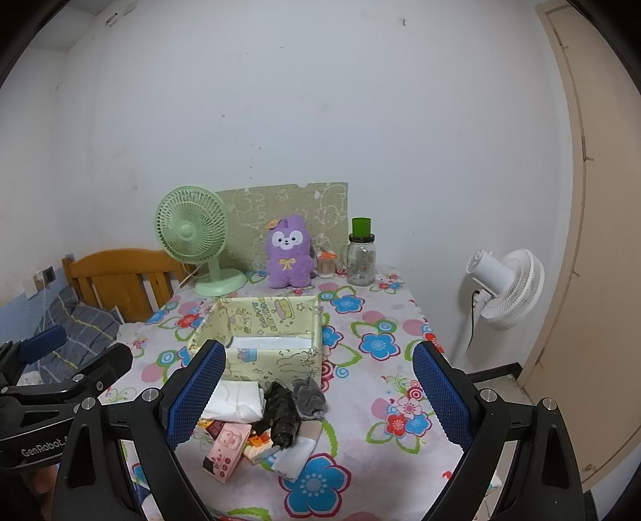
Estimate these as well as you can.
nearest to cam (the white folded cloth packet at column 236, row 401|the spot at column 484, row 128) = white folded cloth packet at column 236, row 401
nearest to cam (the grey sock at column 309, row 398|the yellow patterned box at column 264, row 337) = grey sock
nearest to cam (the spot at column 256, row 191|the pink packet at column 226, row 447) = pink packet at column 226, row 447
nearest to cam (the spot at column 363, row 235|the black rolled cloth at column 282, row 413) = black rolled cloth at column 282, row 413
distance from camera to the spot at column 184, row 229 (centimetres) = 54.5
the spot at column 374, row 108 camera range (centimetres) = 62.1
